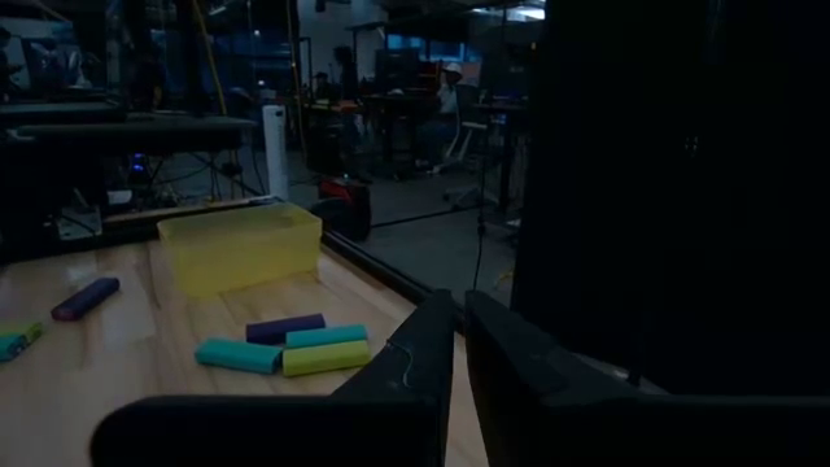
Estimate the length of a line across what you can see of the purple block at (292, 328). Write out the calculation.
Real size ≈ 7.4 cm
Edge pixels: (246, 336), (324, 324)
Size in pixels = √((324 - 246)² + (336 - 324)²) = 79 px
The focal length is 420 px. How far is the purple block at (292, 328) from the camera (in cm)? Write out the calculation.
Distance = focal length · real size / size in pixels = 420 · 7.4 / 79 = 39.3 cm
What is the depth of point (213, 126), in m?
1.007
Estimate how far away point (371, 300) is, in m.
0.499
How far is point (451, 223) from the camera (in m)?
3.448
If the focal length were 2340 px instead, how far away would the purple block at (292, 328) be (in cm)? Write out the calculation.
Distance = focal length · real size / size in pixels = 2340 · 7.4 / 79 = 219.2 cm
